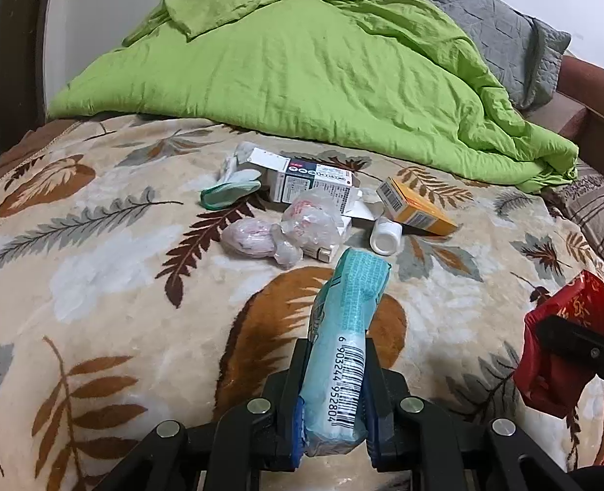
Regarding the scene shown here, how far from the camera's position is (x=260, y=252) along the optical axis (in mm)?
244

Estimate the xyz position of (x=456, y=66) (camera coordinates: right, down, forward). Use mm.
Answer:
(388, -488, 617)

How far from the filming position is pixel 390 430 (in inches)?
2.60

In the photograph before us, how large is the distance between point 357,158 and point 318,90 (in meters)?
0.169

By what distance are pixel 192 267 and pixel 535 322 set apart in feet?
0.784

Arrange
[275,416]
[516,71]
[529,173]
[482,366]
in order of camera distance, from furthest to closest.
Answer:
[516,71] > [529,173] > [482,366] > [275,416]

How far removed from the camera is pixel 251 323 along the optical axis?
0.197m

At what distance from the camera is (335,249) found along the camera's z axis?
278 mm

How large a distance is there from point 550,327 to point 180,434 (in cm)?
16.8

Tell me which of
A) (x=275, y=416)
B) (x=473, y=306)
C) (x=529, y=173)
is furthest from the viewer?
(x=529, y=173)

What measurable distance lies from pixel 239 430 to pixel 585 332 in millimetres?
157

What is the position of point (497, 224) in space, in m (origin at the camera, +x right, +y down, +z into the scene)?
(0.310, -0.040, 0.408)

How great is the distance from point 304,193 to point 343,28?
1.920ft

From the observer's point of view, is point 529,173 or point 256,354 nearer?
point 256,354

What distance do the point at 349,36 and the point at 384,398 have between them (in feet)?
2.431

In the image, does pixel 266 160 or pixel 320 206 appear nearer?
pixel 320 206

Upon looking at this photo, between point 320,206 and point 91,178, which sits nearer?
point 320,206

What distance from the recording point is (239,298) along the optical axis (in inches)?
8.38

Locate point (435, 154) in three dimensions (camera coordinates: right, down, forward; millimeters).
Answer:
(256, -184, 529)

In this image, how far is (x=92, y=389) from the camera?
0.131 metres

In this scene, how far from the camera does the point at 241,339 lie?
18.4 cm

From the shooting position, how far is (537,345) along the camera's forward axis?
0.376 ft

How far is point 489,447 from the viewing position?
2.05 inches
